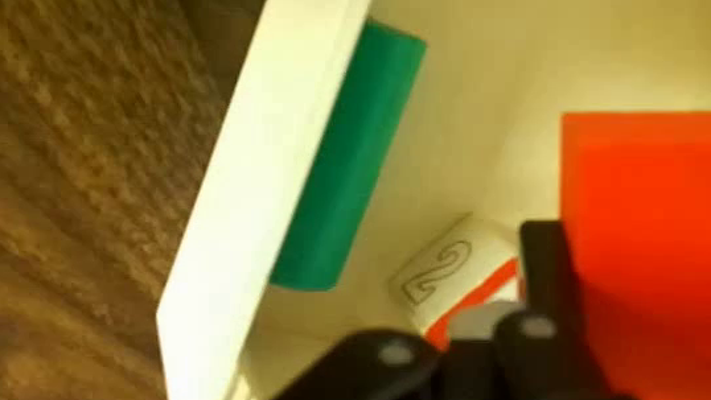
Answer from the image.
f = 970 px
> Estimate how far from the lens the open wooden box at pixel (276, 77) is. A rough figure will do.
It's about 20 centimeters away.
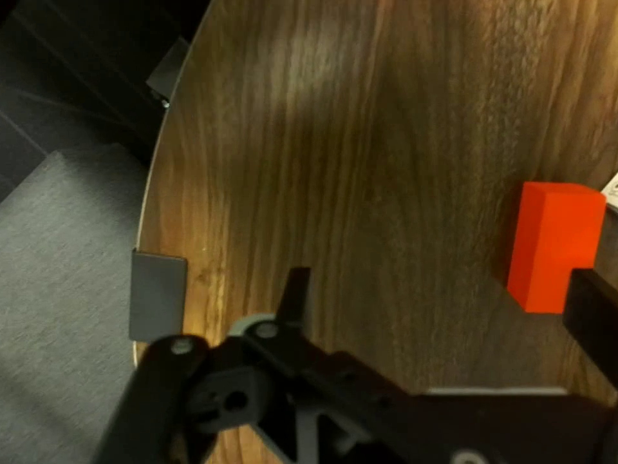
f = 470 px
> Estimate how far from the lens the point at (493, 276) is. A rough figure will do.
It's about 25 centimeters away.
